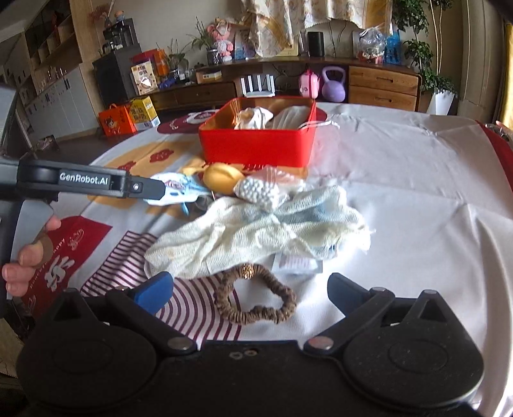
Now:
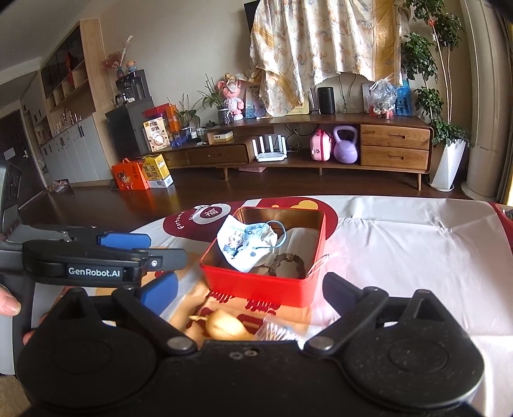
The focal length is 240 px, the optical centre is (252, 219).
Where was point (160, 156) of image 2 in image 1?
[148, 97]
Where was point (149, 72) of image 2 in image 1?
[138, 23]
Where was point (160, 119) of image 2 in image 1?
[148, 63]
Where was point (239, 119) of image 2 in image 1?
[227, 60]
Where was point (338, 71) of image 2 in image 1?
[329, 16]
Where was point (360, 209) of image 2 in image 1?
[348, 110]
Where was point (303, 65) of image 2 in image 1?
[294, 10]
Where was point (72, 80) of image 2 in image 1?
[58, 35]
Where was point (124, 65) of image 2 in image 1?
[112, 16]
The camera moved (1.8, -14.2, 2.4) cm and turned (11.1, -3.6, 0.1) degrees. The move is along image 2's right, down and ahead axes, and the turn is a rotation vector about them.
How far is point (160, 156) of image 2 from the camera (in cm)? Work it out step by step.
Match in image 1: (148, 97)
Lens distortion: too large to triangulate
Depth by eye ≈ 201.5 cm
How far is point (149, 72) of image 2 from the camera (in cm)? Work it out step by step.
Match in image 1: (138, 23)
Lens distortion: too large to triangulate
Depth by eye ≈ 196.2 cm
